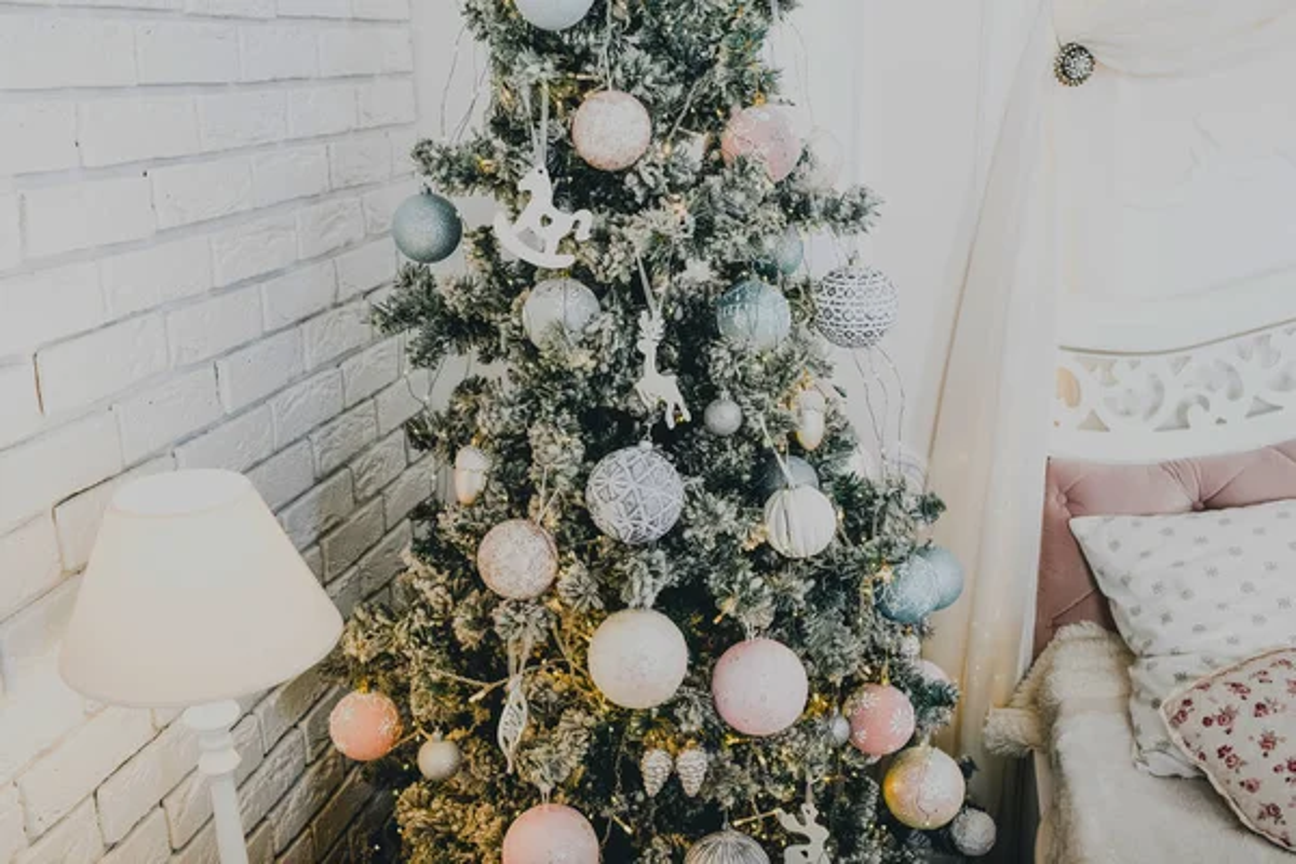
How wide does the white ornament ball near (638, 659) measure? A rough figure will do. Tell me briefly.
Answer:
The real width of the white ornament ball near (638, 659) is roughly 9 cm.
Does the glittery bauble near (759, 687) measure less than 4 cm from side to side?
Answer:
no
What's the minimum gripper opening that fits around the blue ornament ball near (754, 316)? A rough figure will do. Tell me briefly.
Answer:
The blue ornament ball near (754, 316) measures 7 cm across.
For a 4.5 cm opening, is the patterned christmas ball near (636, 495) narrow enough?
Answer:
no
